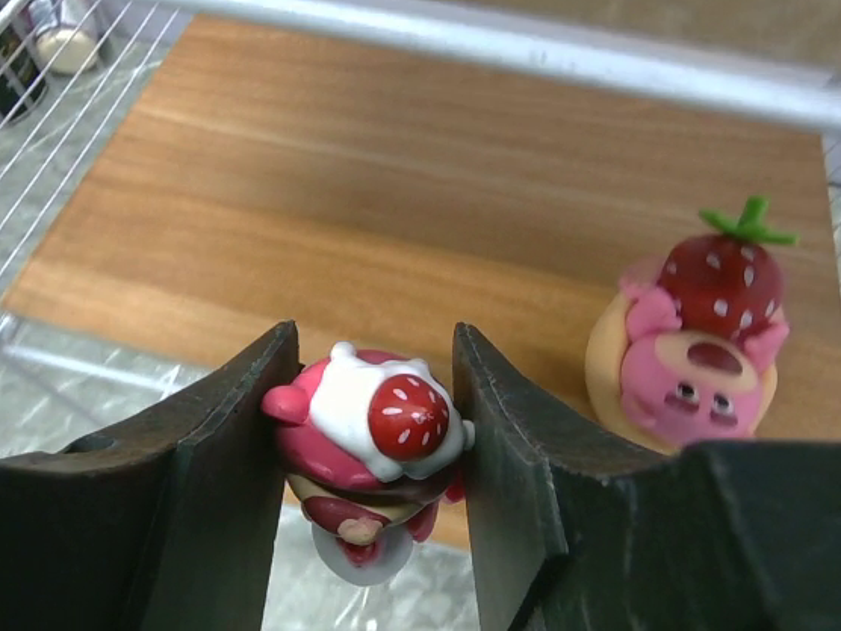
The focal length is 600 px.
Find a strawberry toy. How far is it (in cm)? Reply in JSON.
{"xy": [722, 279], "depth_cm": 15.7}
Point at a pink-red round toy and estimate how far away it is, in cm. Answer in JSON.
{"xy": [372, 435], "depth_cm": 10.7}
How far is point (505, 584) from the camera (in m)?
0.081
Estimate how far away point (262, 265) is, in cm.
21.7
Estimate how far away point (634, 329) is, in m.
0.178
